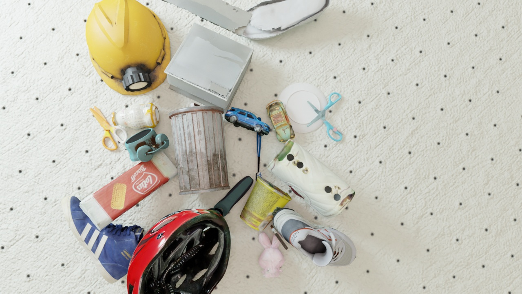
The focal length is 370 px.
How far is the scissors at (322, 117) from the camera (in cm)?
97.2
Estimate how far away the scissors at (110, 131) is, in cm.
94.3
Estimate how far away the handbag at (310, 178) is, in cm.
89.3
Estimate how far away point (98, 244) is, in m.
0.833
